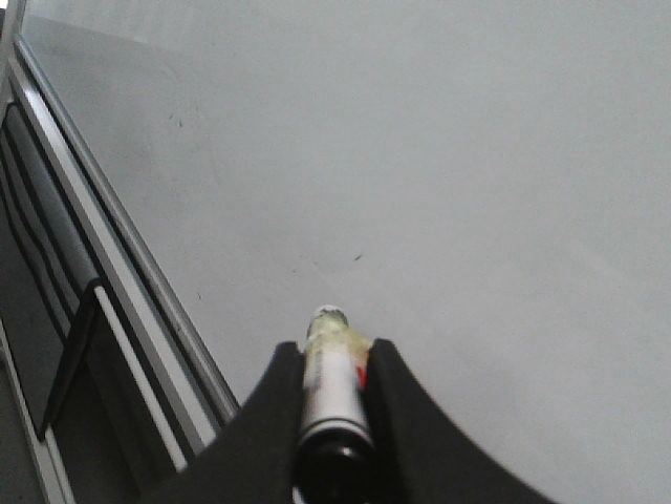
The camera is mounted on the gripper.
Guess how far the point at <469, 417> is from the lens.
~24.8cm.
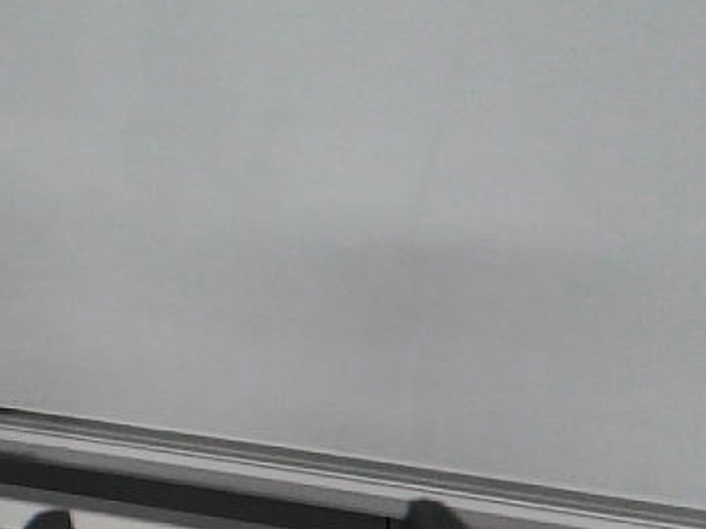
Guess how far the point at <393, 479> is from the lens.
~29.2cm.
